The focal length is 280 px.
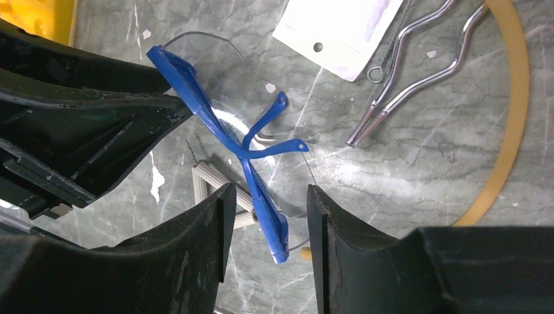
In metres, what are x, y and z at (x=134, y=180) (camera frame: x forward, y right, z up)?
(0.278, -0.145, -0.025)

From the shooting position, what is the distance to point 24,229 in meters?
0.41

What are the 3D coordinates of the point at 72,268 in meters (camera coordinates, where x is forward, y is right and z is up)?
(0.041, -0.031, -0.017)

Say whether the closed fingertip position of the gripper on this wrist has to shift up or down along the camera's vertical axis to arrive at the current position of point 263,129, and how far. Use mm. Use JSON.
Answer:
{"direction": "up", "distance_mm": 37}

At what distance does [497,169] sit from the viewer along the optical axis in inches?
6.06

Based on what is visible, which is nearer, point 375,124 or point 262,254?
point 375,124

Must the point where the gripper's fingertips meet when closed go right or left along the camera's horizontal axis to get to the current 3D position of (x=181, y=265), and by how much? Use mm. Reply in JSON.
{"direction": "left", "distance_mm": 22}

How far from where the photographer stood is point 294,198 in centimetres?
21.2

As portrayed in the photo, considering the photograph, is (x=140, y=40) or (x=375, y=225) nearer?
(x=375, y=225)

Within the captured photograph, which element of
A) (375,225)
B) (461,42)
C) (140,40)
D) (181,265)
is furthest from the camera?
(140,40)

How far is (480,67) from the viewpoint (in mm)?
144

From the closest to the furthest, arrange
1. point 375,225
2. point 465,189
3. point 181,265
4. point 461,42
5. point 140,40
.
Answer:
point 181,265
point 461,42
point 465,189
point 375,225
point 140,40

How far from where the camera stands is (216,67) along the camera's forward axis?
204mm

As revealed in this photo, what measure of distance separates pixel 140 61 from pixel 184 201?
4.93 inches

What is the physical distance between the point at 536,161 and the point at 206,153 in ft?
0.70

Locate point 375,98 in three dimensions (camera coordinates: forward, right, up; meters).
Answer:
(0.167, 0.055, 0.034)

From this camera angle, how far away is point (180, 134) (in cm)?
23.7

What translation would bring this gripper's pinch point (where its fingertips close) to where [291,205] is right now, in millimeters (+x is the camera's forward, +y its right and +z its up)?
(66, 13, -19)

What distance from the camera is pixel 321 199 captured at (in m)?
0.12

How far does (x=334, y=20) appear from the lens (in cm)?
16.2

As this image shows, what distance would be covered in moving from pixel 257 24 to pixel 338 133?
88mm

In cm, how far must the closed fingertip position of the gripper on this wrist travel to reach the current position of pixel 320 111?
6.6

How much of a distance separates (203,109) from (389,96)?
0.11m

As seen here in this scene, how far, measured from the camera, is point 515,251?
0.03m

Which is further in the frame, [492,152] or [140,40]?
[140,40]

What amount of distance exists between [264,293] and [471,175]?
19.3 cm

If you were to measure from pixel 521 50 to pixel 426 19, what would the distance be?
0.05m
